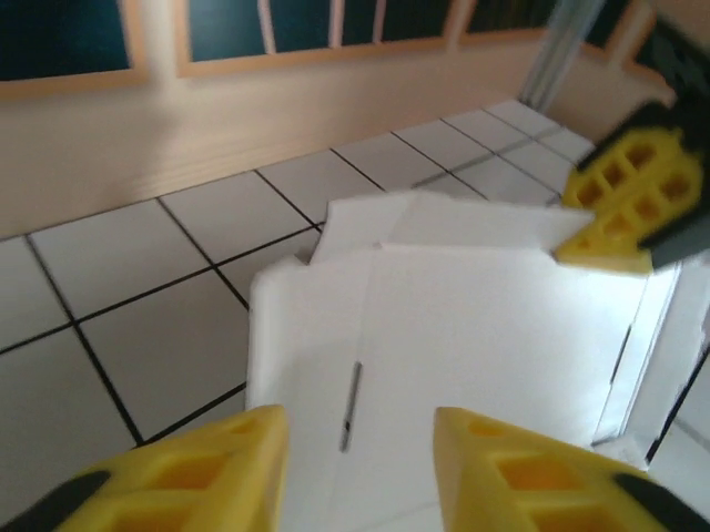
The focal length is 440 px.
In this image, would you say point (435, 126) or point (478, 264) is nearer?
point (478, 264)

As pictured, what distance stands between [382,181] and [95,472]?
42.9 cm

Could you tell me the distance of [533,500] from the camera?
58mm

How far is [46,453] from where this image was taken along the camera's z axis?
226mm

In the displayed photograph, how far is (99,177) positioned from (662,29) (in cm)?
35.8

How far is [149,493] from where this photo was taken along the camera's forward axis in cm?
5.9

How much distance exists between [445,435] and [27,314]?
0.30 metres

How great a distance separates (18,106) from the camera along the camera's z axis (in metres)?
0.27

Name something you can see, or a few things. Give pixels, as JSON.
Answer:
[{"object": "narrow slit", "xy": [350, 403]}]

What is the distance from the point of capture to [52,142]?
29.8 cm

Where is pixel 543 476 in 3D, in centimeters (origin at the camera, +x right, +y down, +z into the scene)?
(3.1, 3.4, 7.2)

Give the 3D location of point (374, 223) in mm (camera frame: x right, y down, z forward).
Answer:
(6, -13, 131)

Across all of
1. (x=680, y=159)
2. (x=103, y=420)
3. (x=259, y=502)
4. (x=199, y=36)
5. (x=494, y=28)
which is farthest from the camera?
(x=494, y=28)

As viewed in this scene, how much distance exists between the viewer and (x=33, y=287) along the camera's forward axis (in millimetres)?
294

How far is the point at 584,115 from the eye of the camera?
69.1cm

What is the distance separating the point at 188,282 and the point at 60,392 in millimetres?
107

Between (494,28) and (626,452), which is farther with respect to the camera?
(494,28)

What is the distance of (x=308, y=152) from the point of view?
475mm
